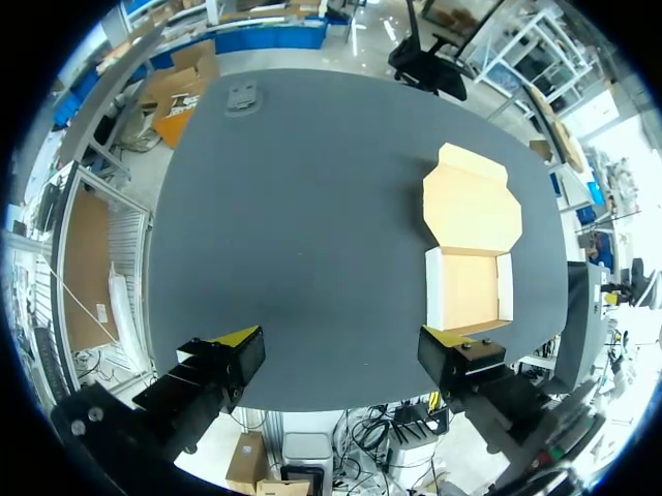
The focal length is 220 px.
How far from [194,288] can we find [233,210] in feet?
0.454

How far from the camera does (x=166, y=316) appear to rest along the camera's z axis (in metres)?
0.262

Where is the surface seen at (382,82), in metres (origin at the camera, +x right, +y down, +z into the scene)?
(0.104, -0.437, 0.411)

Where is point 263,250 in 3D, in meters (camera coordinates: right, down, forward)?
(-0.115, -0.008, 0.308)

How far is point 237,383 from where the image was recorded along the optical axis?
7.3 centimetres

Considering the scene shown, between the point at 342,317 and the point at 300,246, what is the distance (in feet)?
0.405

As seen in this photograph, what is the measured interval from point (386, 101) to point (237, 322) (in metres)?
0.532

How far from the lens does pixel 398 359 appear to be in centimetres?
32.0

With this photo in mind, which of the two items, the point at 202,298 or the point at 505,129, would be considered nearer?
the point at 202,298

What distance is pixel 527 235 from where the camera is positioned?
16.74 inches

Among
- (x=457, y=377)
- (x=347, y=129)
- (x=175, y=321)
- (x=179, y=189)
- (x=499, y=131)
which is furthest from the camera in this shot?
(x=499, y=131)

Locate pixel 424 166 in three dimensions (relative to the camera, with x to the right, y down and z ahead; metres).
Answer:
(0.166, -0.176, 0.383)

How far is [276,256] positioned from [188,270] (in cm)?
14.9

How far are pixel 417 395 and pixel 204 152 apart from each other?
1.935ft

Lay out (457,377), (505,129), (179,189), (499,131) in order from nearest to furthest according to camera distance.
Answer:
(457,377), (179,189), (499,131), (505,129)

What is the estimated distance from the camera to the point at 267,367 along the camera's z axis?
283mm

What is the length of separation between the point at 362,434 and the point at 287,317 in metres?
1.032

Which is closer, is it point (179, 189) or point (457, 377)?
point (457, 377)

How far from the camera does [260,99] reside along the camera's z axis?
1.135ft

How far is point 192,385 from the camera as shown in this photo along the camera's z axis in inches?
1.97

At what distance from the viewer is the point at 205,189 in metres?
0.303

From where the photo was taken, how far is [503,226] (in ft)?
1.114

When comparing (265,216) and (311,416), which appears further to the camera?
(311,416)
